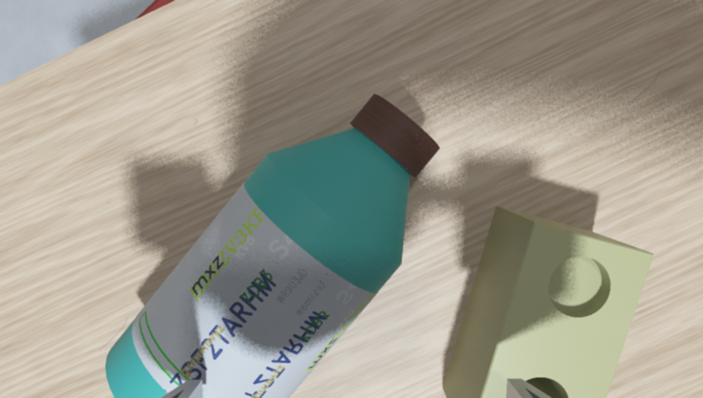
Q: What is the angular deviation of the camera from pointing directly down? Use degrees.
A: about 6°
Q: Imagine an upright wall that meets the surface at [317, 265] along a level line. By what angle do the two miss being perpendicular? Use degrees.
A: about 11°
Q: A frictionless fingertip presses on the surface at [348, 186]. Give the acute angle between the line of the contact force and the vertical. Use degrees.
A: about 35°
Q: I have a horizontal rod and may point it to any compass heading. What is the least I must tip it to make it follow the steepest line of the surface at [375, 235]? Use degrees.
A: about 45°
